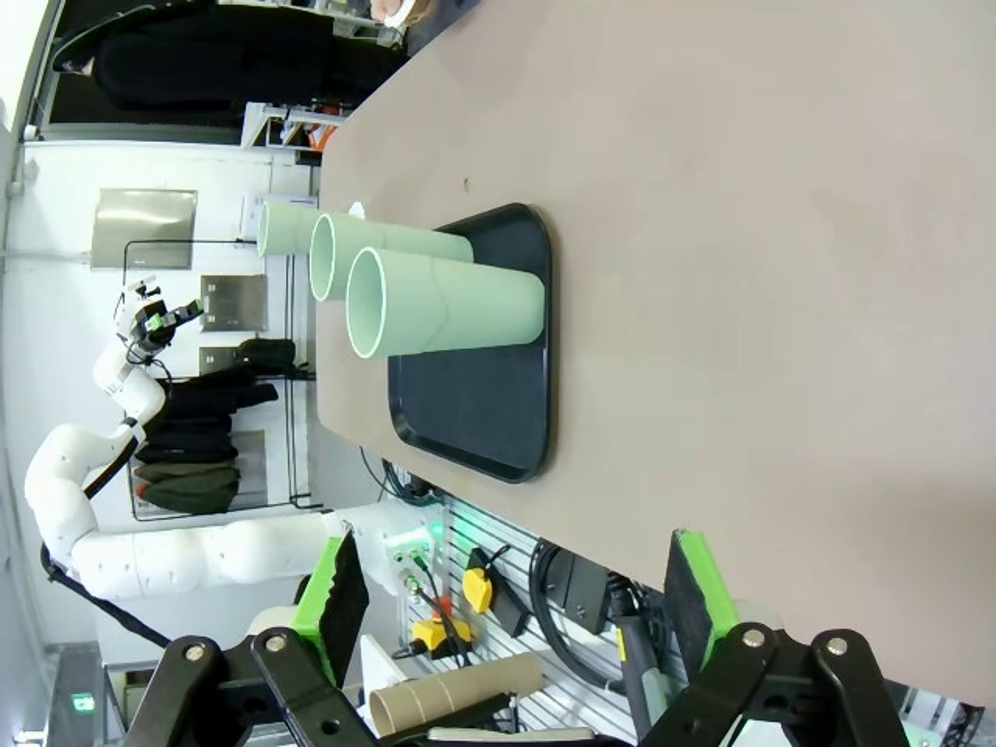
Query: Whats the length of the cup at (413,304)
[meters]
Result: 0.169m
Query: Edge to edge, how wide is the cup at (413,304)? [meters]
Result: 0.072m
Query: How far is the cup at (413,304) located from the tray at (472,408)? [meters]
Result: 0.222m
